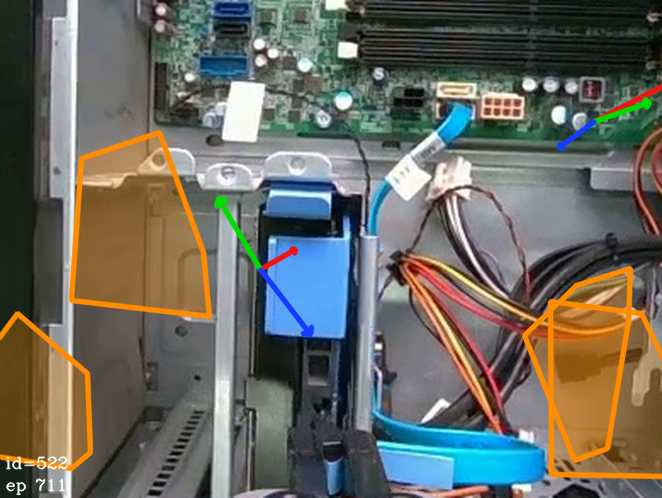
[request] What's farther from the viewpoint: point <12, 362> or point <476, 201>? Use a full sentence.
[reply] Of point <12, 362> and point <476, 201>, the one sitting further away is point <476, 201>.
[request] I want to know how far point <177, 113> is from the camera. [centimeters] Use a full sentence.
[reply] Measured from the camera, point <177, 113> is 29.8 centimeters away.
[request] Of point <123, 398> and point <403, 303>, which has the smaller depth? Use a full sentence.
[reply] In the depth comparison of point <123, 398> and point <403, 303>, the closer one is point <123, 398>.
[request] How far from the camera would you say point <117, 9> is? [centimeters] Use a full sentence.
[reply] The distance between the camera and point <117, 9> comes out to 26.0 centimeters.
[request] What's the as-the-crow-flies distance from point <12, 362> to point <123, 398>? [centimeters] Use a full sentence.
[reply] Point <12, 362> and point <123, 398> are 13.0 centimeters apart.
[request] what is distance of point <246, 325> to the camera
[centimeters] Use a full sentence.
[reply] As far as I can tell, point <246, 325> is 18.4 centimeters from the camera.
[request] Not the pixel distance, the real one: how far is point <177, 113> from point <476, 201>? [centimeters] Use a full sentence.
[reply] The 3D distance between point <177, 113> and point <476, 201> comes to 14.5 centimeters.
